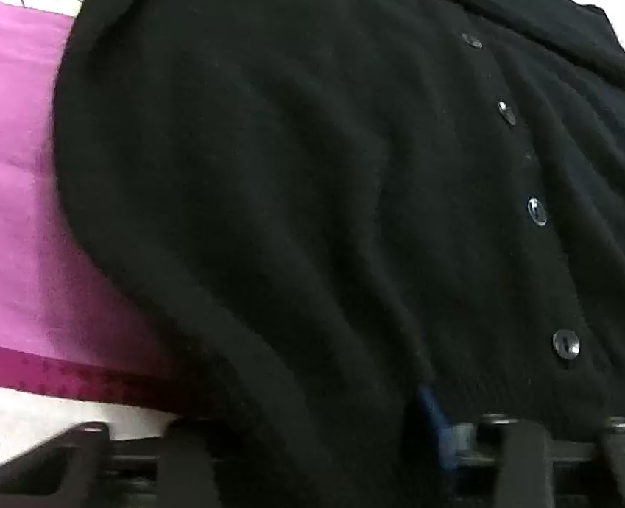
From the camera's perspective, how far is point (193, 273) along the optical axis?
0.127 meters

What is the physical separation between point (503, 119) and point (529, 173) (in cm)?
3.1

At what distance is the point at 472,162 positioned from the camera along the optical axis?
19.7cm

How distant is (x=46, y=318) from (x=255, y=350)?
0.164ft

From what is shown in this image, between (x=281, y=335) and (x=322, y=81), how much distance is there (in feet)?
0.332

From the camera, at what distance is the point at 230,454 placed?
9.9 centimetres

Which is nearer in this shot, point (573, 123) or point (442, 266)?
point (442, 266)

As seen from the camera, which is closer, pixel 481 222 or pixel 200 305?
pixel 200 305

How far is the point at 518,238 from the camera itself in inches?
7.14

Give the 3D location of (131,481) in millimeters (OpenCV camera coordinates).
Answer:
(-34, 41, 91)

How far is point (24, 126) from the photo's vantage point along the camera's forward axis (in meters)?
0.145

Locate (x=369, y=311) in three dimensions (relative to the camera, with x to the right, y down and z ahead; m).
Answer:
(0.015, 0.015, 0.143)

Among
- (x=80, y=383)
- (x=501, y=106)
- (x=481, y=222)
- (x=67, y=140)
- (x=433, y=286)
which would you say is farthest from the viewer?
(x=501, y=106)

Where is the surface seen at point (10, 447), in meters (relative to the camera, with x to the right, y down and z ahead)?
(-0.063, 0.039, 0.096)

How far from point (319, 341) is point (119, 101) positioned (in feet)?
0.292

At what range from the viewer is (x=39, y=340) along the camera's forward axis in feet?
0.370

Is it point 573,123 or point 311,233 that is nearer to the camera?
point 311,233

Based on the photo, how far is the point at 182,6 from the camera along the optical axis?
0.614ft

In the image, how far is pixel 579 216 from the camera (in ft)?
0.673

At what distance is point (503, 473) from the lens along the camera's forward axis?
7.8cm

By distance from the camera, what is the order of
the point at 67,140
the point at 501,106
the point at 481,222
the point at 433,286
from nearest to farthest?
the point at 67,140, the point at 433,286, the point at 481,222, the point at 501,106

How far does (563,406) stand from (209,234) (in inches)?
4.55

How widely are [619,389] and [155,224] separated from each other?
0.518 ft
